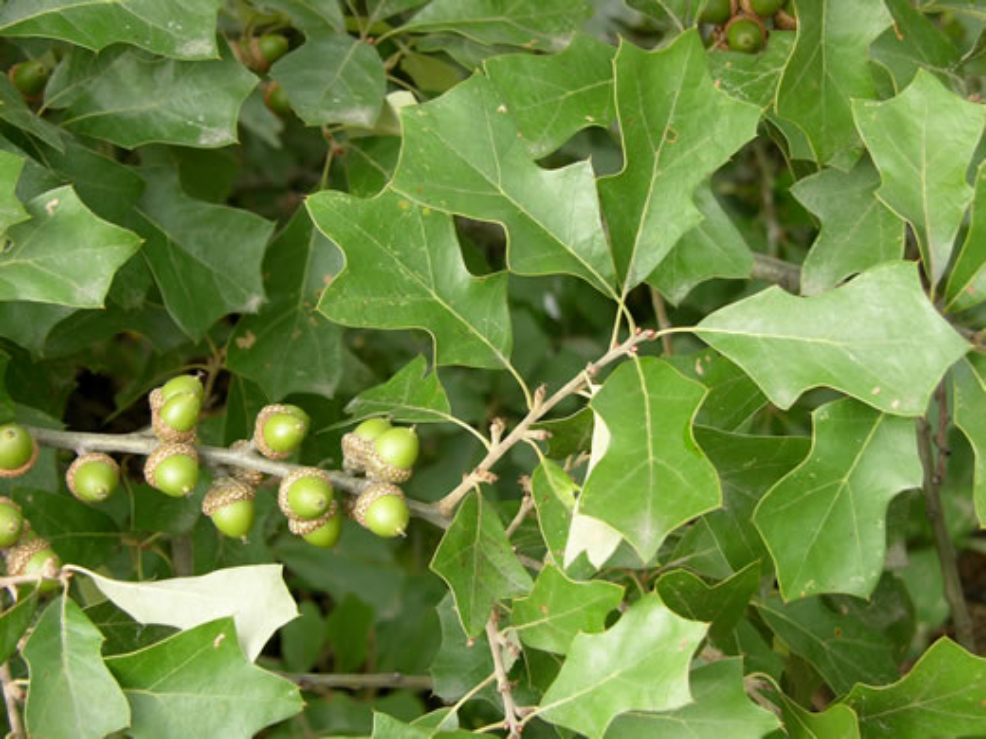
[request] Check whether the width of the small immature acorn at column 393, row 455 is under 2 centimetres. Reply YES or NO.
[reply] YES.
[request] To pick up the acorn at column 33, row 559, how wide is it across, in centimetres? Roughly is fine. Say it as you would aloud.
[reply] One centimetre.
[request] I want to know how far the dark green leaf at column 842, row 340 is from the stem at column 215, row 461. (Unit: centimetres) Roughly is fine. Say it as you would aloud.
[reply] Thirteen centimetres.
